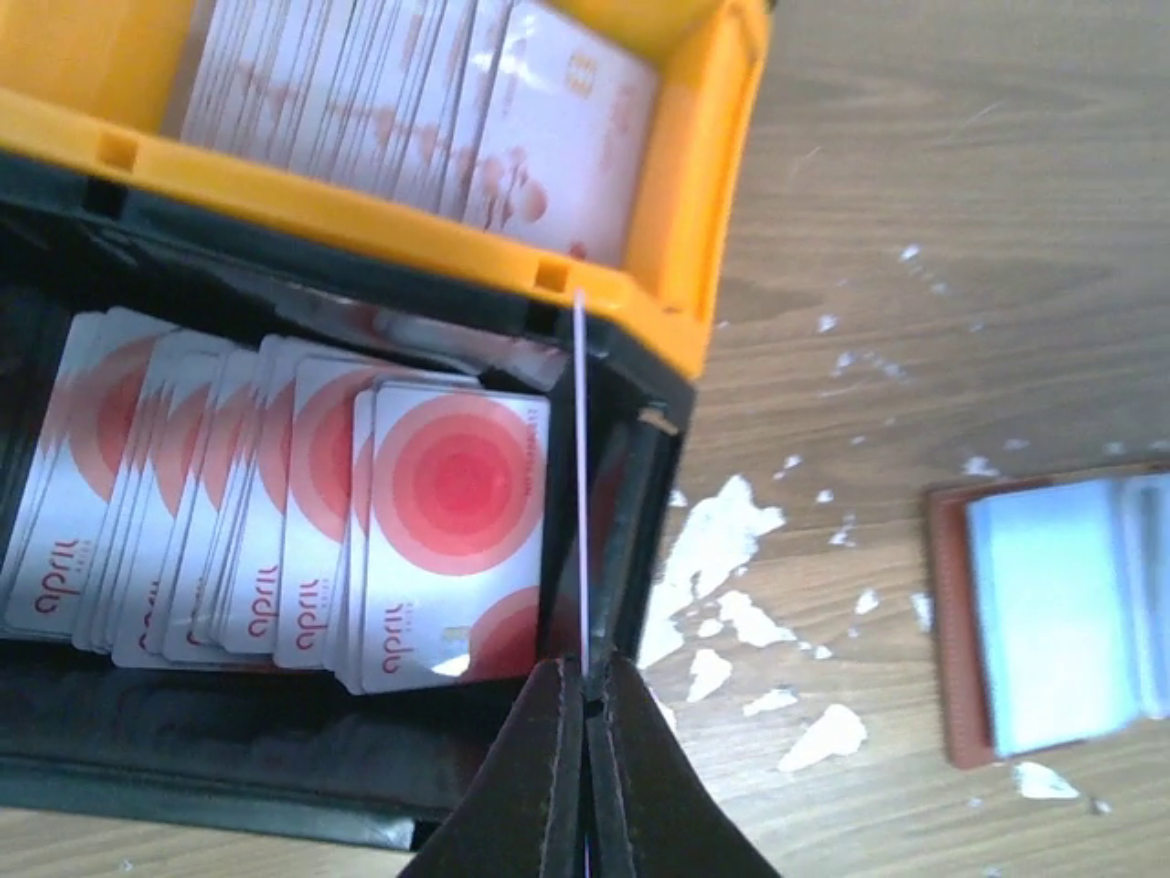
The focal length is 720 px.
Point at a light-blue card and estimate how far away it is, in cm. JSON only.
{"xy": [1061, 624], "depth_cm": 26.9}
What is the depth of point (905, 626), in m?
0.265
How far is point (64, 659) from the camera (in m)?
0.184
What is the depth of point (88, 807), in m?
0.137
